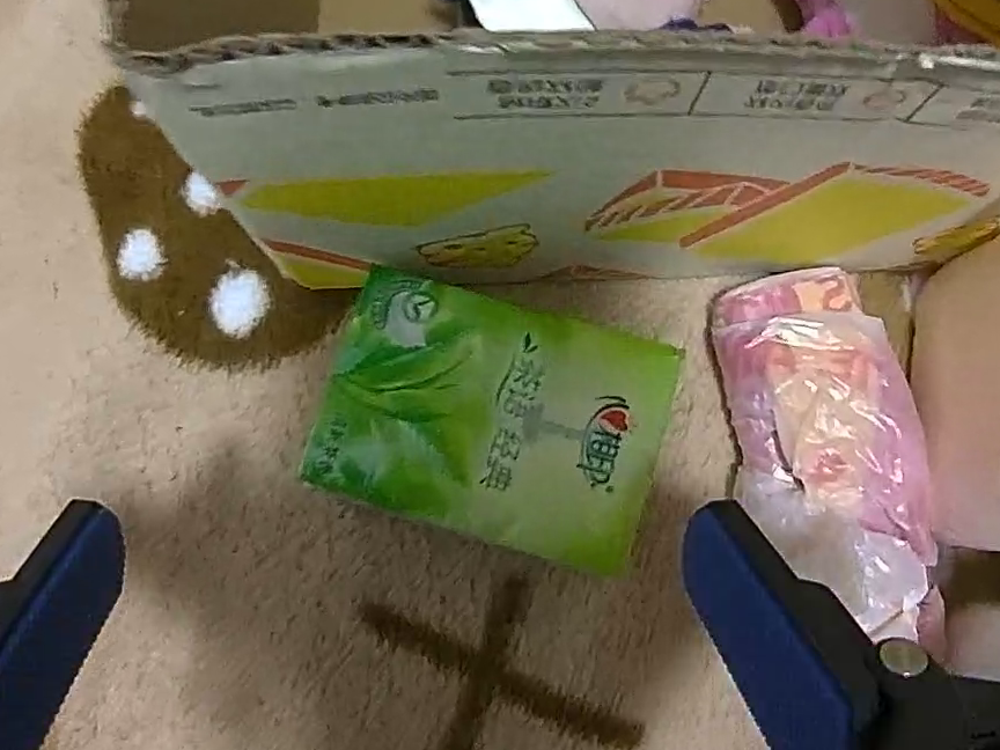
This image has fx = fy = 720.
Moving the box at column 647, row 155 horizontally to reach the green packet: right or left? left
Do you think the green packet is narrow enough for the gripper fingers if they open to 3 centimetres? nope
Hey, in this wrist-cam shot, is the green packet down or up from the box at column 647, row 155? down
